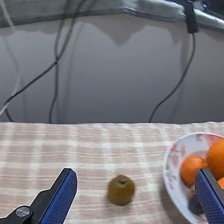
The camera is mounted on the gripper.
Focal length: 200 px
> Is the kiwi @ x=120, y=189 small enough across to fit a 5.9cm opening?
yep
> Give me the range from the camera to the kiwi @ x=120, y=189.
approx. 20.1cm
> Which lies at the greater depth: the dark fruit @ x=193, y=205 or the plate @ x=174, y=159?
the plate
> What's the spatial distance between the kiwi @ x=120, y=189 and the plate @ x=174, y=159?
approx. 8.4cm
